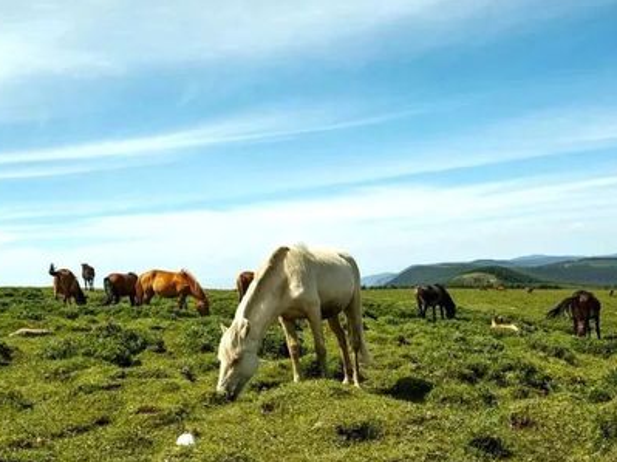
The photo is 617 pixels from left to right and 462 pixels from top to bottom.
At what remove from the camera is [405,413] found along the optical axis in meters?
11.6

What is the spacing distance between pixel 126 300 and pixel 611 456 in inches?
1436

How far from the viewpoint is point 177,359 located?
61.8ft

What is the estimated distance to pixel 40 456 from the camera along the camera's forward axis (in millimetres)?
10199

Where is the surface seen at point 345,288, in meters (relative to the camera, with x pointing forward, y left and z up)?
(15.81, -0.92, -1.45)

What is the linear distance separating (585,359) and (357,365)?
9.76m

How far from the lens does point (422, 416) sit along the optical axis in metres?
11.6

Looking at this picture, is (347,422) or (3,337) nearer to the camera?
(347,422)

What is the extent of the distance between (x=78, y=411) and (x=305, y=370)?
590 centimetres

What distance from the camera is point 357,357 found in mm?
16640

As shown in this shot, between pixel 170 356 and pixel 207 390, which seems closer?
pixel 207 390

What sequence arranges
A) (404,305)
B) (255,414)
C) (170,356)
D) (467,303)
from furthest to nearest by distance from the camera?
(467,303) → (404,305) → (170,356) → (255,414)

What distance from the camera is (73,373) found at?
53.6ft

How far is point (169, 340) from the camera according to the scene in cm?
2136

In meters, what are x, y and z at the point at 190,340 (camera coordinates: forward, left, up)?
(20.64, 3.89, -3.64)

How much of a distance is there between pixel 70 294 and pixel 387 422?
29.8 meters

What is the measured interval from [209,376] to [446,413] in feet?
22.5

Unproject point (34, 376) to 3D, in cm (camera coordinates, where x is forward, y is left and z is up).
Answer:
(1610, 712, -379)

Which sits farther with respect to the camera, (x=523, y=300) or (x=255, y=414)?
(x=523, y=300)

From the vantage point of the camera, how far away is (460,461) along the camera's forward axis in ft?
31.2

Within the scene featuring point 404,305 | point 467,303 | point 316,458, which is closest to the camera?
point 316,458

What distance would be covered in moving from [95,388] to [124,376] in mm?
1365

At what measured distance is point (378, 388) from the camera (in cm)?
1504
